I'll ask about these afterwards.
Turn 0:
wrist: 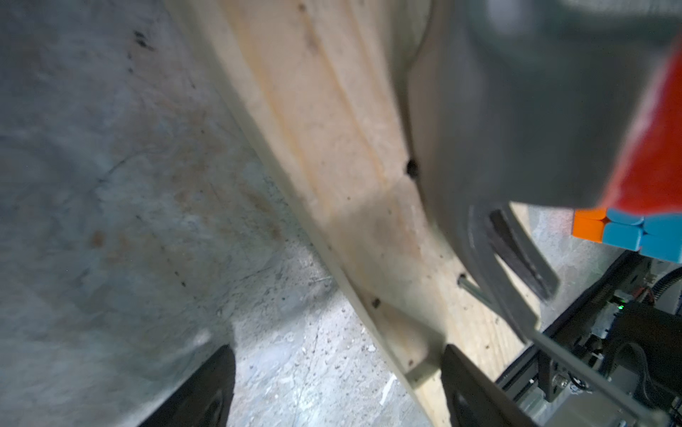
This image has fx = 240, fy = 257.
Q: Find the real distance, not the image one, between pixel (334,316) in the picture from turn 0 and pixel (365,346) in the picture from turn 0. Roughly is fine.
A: Around 3 cm, point to point.
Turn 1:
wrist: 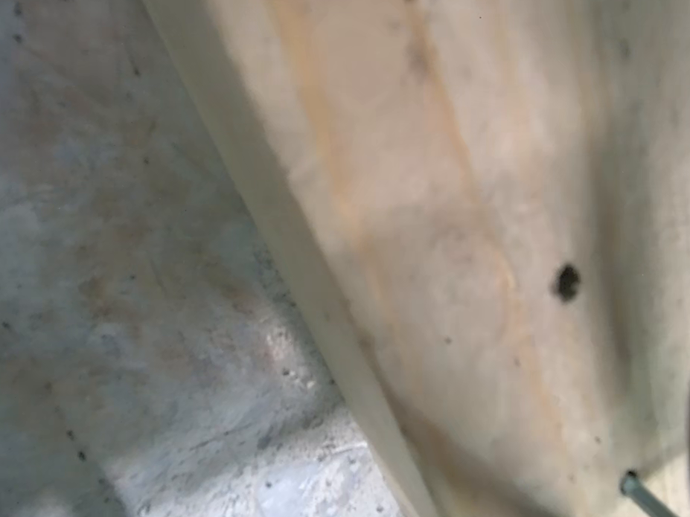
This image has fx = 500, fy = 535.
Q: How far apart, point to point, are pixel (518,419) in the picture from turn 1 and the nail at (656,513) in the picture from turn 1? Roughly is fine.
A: The distance is about 4 cm.
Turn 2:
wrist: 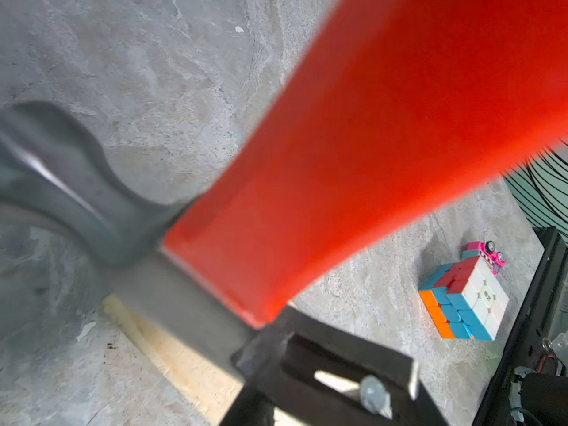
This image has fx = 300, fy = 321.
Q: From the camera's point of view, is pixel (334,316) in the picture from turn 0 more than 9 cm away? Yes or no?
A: Yes.
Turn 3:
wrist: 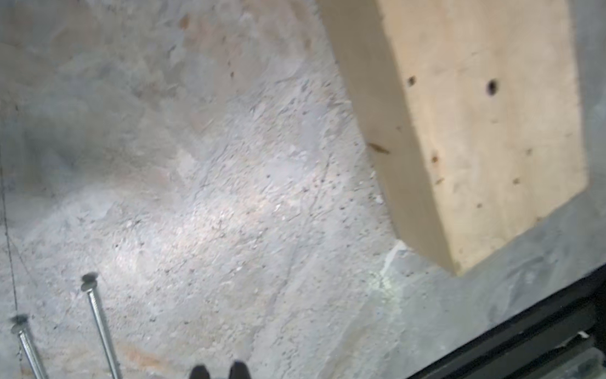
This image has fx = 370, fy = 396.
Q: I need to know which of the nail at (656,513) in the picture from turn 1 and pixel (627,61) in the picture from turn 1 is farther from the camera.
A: The nail at (656,513) in the picture from turn 1 is farther.
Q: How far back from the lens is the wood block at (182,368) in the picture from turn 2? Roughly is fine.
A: I'd estimate 22 cm.
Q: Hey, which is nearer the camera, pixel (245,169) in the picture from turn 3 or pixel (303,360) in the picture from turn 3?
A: Should be pixel (245,169) in the picture from turn 3.
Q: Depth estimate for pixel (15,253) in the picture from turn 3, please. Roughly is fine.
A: Around 13 cm.
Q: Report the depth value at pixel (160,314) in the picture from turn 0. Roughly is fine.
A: It's 9 cm away.
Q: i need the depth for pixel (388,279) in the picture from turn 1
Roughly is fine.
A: It's about 6 cm away.
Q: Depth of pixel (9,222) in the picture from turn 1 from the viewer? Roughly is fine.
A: 8 cm, roughly.
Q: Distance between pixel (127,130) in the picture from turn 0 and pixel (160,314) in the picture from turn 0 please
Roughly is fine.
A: Looks like 6 cm.
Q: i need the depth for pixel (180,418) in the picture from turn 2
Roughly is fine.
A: About 21 cm from the camera.
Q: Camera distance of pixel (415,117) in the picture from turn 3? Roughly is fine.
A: Roughly 15 cm.
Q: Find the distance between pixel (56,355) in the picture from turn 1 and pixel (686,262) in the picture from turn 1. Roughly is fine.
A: 11 cm
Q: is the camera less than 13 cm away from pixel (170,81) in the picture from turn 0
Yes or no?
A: Yes.
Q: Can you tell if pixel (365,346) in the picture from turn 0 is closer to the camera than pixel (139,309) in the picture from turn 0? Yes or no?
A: No.
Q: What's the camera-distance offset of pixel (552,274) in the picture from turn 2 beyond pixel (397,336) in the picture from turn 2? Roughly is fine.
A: Close to 14 cm.
